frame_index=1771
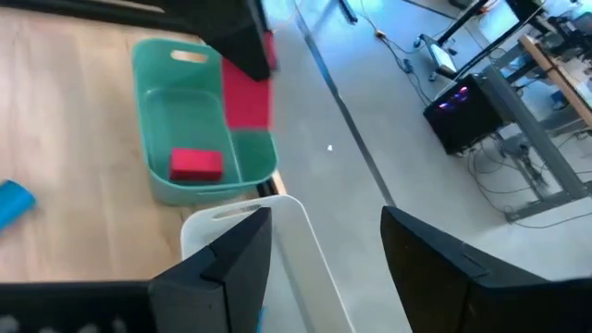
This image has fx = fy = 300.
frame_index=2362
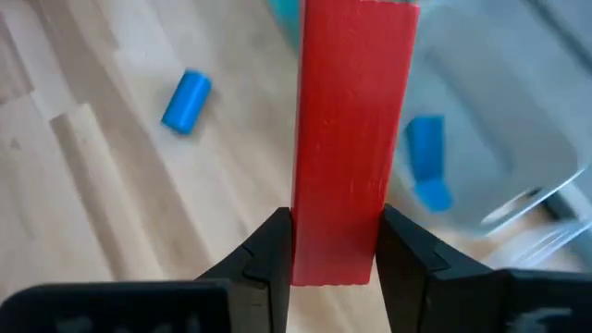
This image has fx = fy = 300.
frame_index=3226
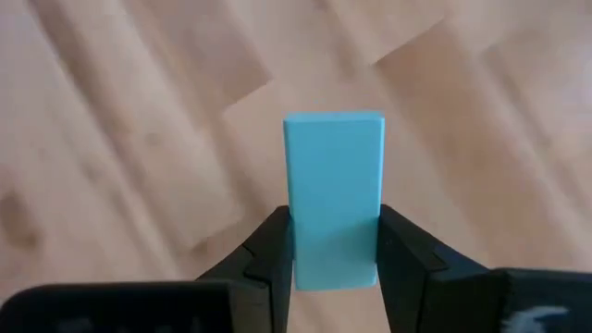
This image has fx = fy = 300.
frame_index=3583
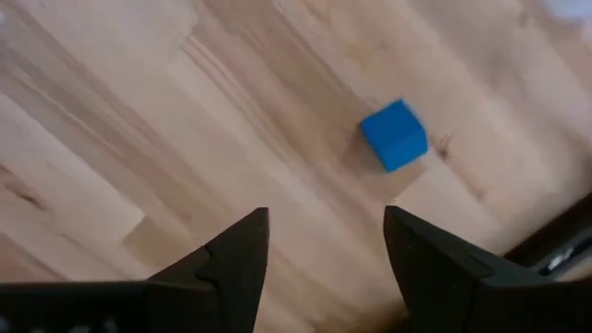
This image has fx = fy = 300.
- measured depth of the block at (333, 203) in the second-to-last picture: 0.1 metres
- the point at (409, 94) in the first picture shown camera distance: 2.8 metres
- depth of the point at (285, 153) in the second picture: 0.3 metres
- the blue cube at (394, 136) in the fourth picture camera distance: 0.2 metres
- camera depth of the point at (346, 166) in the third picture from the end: 0.1 metres
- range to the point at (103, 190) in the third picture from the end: 0.3 metres
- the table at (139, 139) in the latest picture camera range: 0.2 metres
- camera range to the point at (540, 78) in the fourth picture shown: 0.2 metres
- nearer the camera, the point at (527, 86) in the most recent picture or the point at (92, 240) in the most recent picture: The point at (527, 86) in the most recent picture
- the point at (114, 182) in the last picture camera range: 0.2 metres
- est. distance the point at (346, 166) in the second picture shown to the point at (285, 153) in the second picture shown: 0.2 metres
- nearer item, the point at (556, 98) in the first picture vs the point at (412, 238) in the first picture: The point at (412, 238) in the first picture
